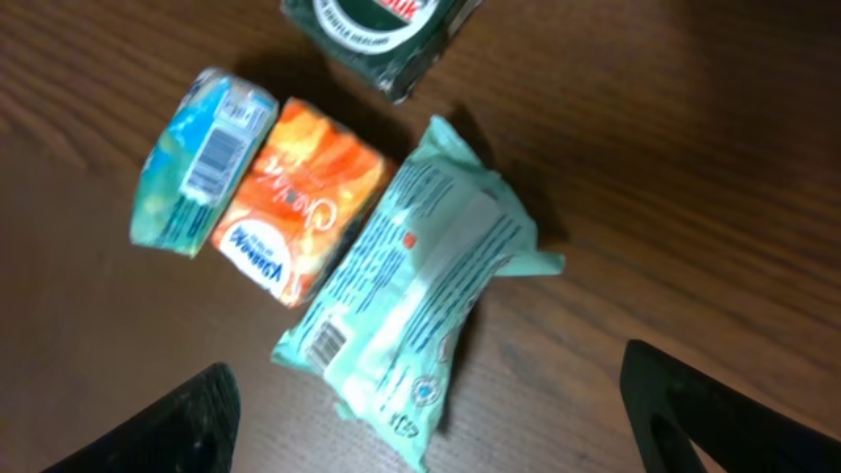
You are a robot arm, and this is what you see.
After a left-right flip of the image, is the mint wipes pack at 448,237 to the right or left of the packet at 217,129? left
If the camera were centred on the mint wipes pack and should pan to centre the packet at 217,129, which pan direction would be an error, right or left? right
